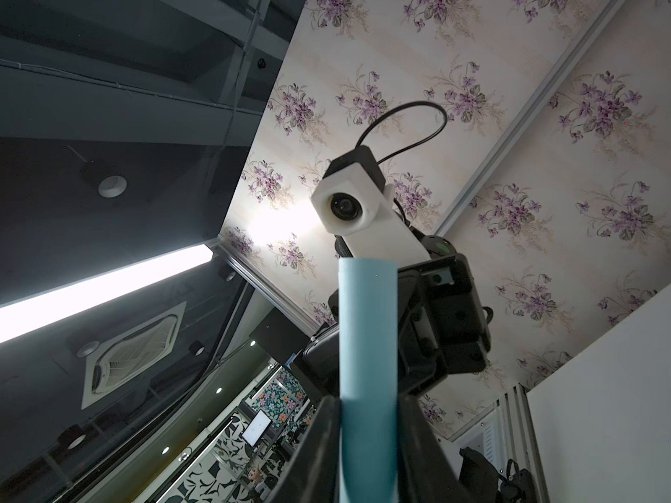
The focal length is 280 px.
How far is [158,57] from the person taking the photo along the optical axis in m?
2.272

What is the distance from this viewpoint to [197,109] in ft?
7.719

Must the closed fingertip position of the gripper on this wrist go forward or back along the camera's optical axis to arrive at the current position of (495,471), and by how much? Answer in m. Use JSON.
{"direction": "forward", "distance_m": 0.329}

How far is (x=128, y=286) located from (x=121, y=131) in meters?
1.767

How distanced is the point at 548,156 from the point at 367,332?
2.156 feet

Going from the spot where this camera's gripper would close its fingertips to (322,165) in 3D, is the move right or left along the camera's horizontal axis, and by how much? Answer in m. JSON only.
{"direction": "left", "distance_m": 0.040}

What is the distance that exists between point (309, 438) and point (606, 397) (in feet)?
2.052

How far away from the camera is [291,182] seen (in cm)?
81.0

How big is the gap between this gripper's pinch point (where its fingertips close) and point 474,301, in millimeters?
115

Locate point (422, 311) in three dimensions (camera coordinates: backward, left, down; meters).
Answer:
(-0.168, -0.054, 0.034)

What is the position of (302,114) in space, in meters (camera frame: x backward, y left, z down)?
(-0.741, 0.081, -0.332)

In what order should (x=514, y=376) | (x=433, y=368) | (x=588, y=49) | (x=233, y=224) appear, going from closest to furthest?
(x=433, y=368) → (x=588, y=49) → (x=514, y=376) → (x=233, y=224)

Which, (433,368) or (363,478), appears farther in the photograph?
(433,368)

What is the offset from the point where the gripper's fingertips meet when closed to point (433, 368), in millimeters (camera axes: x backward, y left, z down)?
(-68, -48, 14)

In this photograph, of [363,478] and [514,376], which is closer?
[363,478]

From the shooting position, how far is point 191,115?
2.331 m

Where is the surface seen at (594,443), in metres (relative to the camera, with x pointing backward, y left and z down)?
(-0.412, -0.415, 0.287)

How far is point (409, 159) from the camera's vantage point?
658 mm

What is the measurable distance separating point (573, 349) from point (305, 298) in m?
0.713

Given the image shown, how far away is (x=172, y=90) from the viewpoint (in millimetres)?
2299

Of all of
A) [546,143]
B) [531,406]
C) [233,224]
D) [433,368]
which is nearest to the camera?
[433,368]

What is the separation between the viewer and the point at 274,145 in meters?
0.799

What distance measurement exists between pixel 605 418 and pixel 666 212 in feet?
1.245

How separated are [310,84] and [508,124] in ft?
1.542

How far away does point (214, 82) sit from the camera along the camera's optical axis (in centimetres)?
245.4

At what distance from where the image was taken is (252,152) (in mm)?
837
